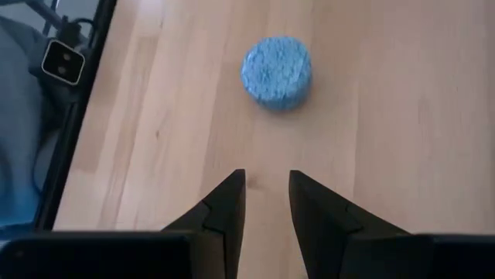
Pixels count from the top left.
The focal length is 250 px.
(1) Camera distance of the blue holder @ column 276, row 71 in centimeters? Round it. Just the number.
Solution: 21
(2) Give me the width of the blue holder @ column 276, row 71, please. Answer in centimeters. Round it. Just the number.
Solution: 6
